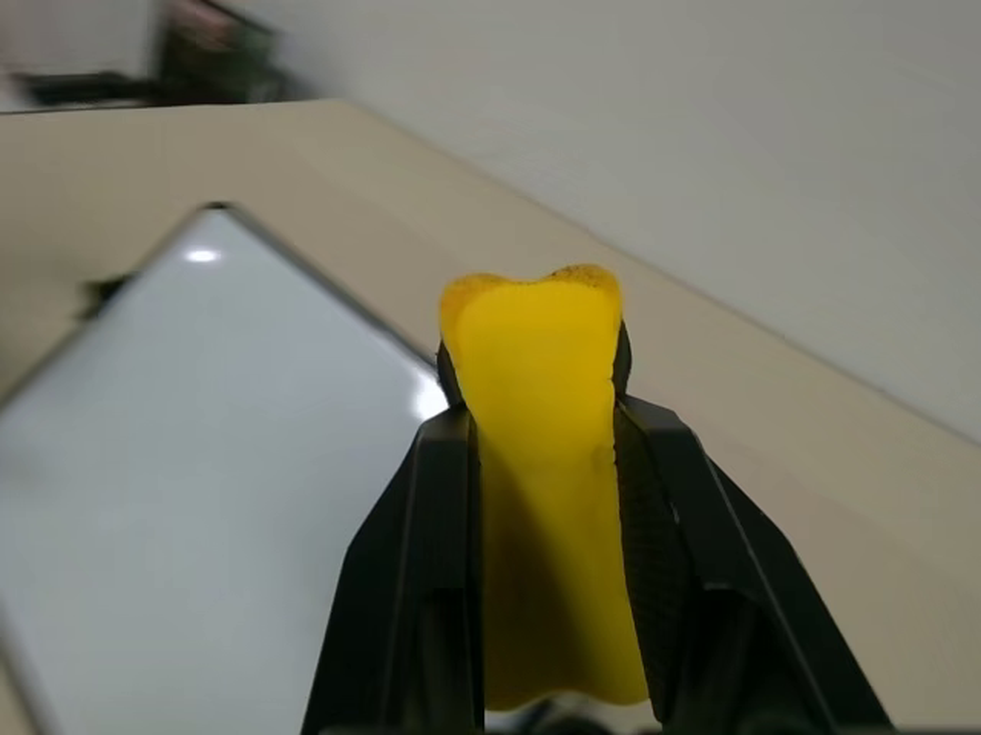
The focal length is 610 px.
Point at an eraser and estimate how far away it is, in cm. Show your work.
Location: (544, 461)
Edges: (529, 280), (556, 690)
Span in pixels = sqrt((556 - 529)**2 + (690 - 280)**2) = 411 px
True span ~ 6.1 cm
Depth = focal length * true span / span in pixels = 610 * 6.1 / 411 = 9.1 cm
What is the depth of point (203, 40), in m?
0.795
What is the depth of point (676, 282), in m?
0.601
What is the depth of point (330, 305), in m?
0.271
